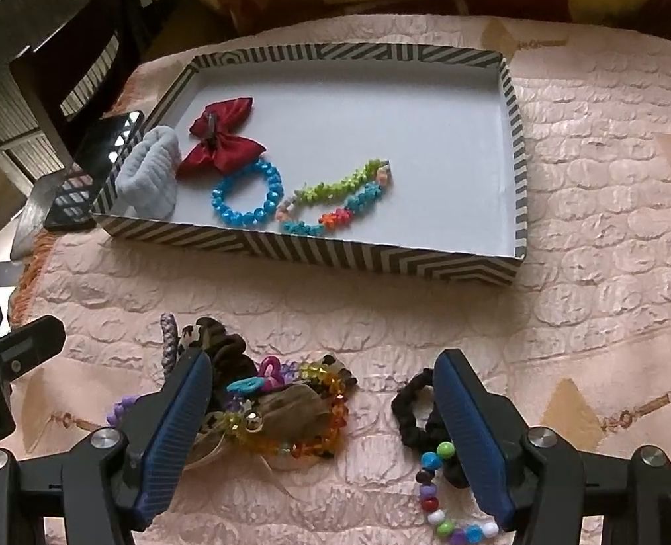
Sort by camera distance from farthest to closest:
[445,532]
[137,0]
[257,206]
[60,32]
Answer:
[137,0] > [60,32] > [257,206] > [445,532]

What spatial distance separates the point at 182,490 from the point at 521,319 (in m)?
0.233

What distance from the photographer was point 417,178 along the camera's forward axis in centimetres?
29.6

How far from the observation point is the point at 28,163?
3.251 feet

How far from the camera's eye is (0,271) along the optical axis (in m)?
1.459

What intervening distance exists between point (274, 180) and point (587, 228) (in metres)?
0.241

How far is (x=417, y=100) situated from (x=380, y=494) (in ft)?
1.017

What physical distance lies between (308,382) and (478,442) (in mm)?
153

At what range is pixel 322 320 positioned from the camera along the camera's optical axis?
256mm

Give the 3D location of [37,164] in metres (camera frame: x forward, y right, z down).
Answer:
(0.999, -0.934, -0.329)

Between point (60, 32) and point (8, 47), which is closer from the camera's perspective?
point (60, 32)

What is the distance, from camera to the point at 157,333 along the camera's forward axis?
10.55 inches

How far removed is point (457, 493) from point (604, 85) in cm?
40.4

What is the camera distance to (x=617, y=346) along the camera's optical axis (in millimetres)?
214

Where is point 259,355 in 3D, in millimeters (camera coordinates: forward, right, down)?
(250, -48, 53)

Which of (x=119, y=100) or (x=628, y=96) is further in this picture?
(x=119, y=100)

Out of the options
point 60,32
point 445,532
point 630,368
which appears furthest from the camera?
point 60,32

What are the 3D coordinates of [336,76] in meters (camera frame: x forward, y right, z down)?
(0.366, 0.002, -0.191)

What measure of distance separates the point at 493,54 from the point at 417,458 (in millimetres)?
333

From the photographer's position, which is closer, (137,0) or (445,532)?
(445,532)

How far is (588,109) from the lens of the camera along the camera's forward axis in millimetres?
314

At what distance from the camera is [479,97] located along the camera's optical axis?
330 mm

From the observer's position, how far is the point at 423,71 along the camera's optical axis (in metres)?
0.346
